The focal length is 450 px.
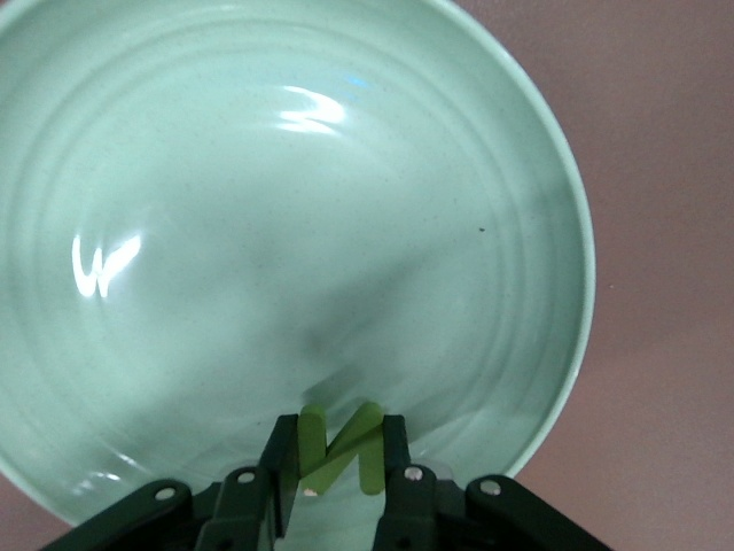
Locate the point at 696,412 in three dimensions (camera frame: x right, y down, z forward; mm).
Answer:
(133, 55, 178)

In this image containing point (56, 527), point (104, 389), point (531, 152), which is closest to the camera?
point (531, 152)

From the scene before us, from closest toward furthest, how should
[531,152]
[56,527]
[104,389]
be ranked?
[531,152] → [104,389] → [56,527]

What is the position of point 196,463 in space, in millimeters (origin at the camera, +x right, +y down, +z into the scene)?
(-65, 70, 166)

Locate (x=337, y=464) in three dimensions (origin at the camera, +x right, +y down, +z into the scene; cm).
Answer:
(-1.1, 6.4, 15.2)

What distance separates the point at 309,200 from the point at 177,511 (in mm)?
93

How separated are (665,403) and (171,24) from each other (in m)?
0.217

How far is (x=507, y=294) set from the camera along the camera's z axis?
150mm

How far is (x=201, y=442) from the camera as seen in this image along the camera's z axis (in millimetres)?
165

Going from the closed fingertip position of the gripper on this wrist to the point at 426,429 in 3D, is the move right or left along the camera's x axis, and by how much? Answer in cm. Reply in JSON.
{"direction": "right", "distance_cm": 3.2}

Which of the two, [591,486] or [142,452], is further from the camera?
[591,486]

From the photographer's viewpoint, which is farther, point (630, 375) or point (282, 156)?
point (630, 375)

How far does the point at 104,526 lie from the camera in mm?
97

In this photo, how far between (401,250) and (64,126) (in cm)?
10.8

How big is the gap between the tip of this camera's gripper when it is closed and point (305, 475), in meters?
0.019

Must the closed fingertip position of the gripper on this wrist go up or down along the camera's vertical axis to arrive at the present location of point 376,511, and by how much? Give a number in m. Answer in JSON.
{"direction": "down", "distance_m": 0.029}

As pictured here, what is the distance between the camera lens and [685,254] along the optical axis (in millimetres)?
158

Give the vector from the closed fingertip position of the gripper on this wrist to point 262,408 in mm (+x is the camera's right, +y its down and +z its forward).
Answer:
(-29, -11, 0)

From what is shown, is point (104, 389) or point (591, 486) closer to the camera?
point (104, 389)

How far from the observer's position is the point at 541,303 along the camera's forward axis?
0.468ft

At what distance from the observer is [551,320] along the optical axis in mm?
141

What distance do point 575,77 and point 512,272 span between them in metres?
0.064

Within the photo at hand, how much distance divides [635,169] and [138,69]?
0.159 m

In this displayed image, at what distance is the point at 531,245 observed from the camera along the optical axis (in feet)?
0.460

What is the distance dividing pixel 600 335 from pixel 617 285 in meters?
0.020

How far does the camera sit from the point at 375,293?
15.2cm

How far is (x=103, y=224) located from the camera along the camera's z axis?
0.463 feet
